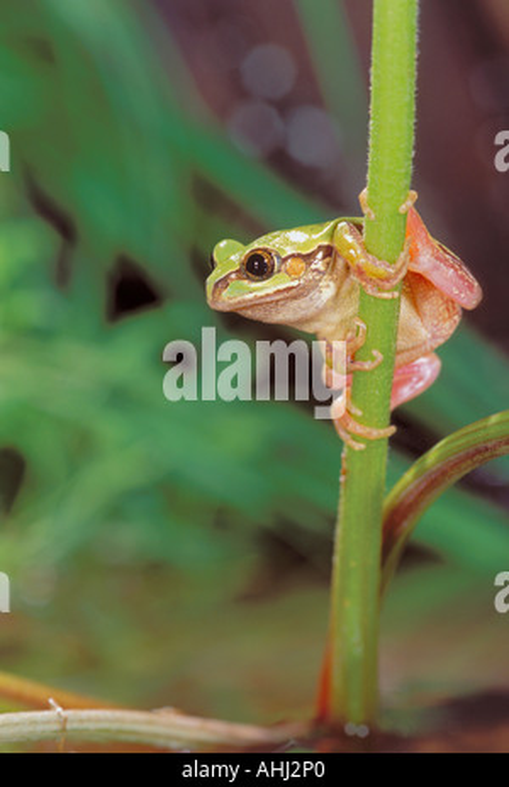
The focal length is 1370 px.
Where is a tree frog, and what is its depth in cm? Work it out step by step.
Location: (333, 294)
Endpoints: (214, 260), (455, 328)
Size in the image = sqrt((455 - 214)^2 + (328 - 260)^2) = 250 px
True size: about 3.1 cm
Depth = focal length * true size / size in the image = 1370 * 3.1 / 250 = 17.0 cm
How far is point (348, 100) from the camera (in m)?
0.253
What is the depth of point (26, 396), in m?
0.239
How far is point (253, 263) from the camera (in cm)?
17.0
